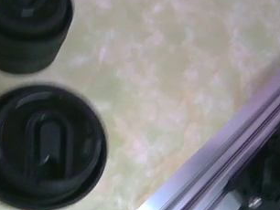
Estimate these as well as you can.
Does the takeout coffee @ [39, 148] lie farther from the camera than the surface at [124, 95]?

No

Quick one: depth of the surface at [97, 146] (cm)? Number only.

24.5

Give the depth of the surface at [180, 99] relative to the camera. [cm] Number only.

44.5

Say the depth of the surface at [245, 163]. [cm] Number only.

44.8

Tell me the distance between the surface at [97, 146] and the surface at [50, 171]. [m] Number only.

0.036

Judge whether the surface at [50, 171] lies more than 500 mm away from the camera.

No

